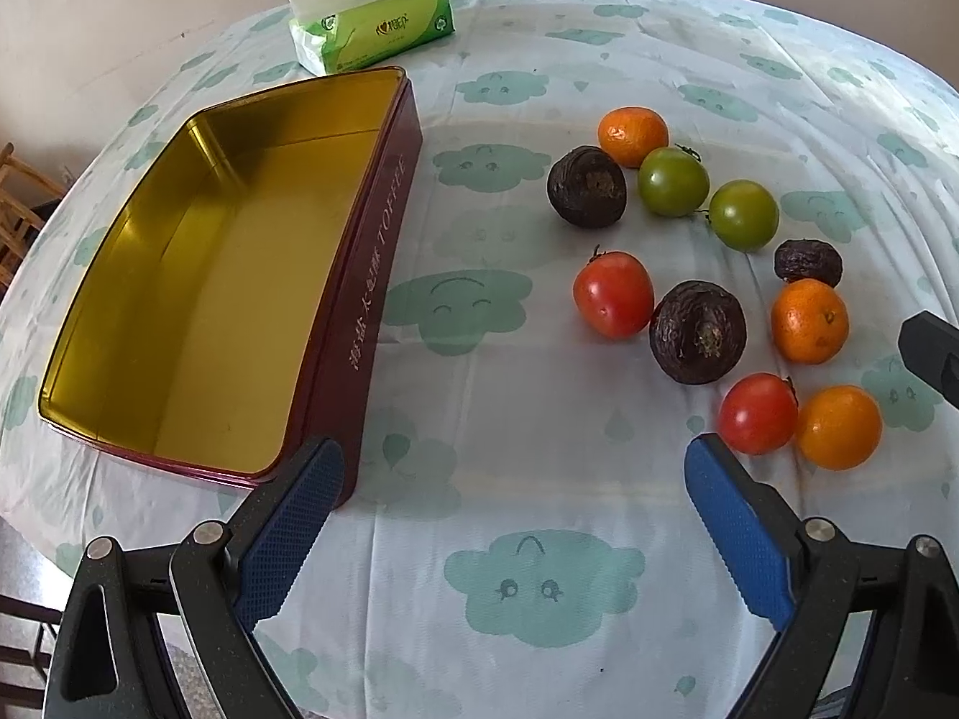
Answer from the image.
Suppose a depth-based mist overlay is applied to the picture. Which of the green tissue pack or the tangerine seen at <811, 320> would be hidden less by the mist?
Answer:
The tangerine
Would the left-right distance between the red tomato seen at <611, 287> and the green tissue pack start shrinking if the red tomato seen at <611, 287> rolled toward the right of the picture?
Answer:
No
If a depth map placed the red tomato seen at <611, 287> at the distance where the green tissue pack really is, would the mapped distance for the red tomato seen at <611, 287> be too low or too high?
Answer:
Too high
Suppose a pointer is wrongly resting on the red tomato seen at <611, 287> instead of the green tissue pack. To fix it, should it slide right or left in the picture?
Answer:
Left
